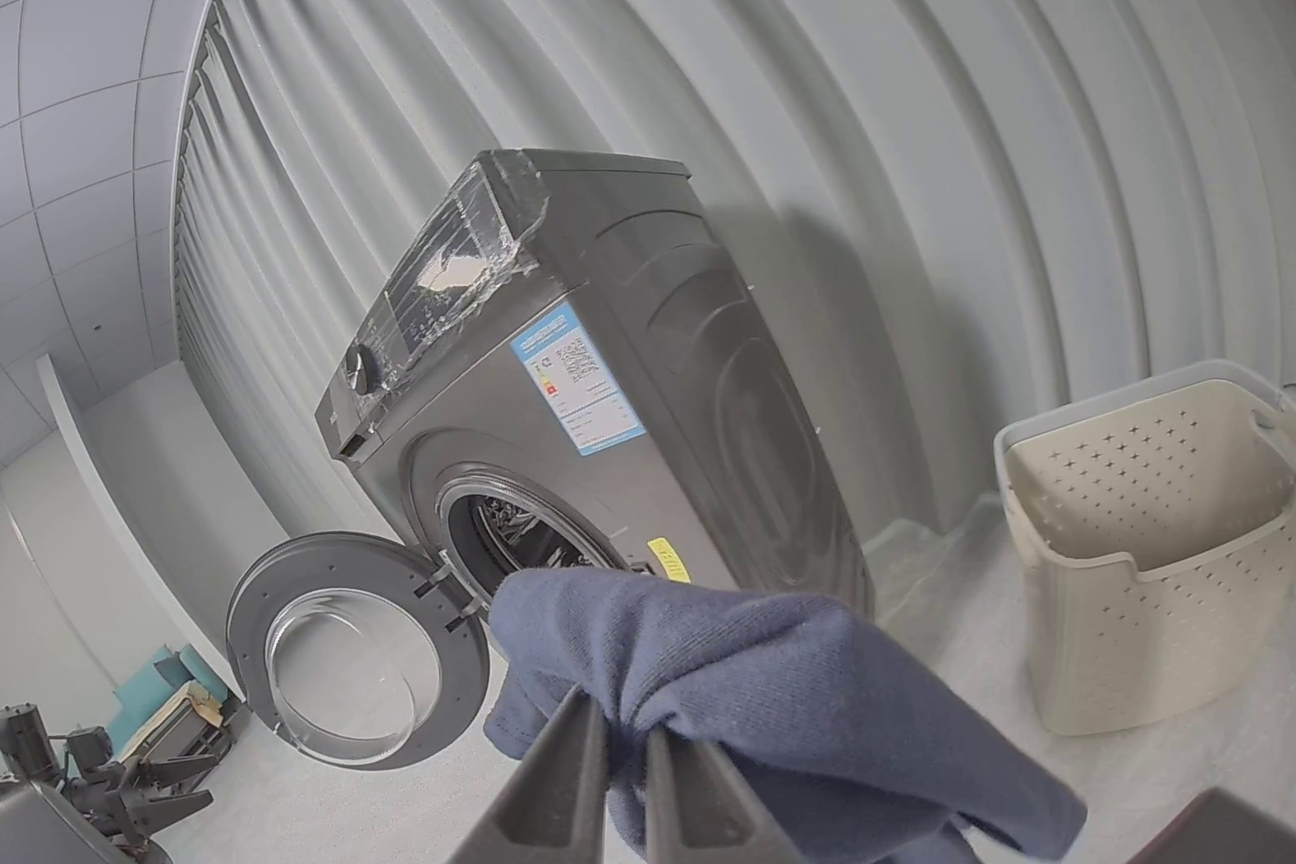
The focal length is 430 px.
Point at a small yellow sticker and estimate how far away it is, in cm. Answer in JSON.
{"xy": [660, 549], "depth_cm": 36.6}
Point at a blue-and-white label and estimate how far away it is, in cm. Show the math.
Location: (562, 360)
Edge pixels: (537, 319), (613, 444)
Apparent size = sqrt((613 - 537)^2 + (444 - 319)^2) = 146 px
True size ≈ 10.9 cm
Depth = focal length * true size / apparent size = 430 * 10.9 / 146 = 32.1 cm
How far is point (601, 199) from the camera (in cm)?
33.6
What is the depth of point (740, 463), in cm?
39.0
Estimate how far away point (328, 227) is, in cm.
106.0
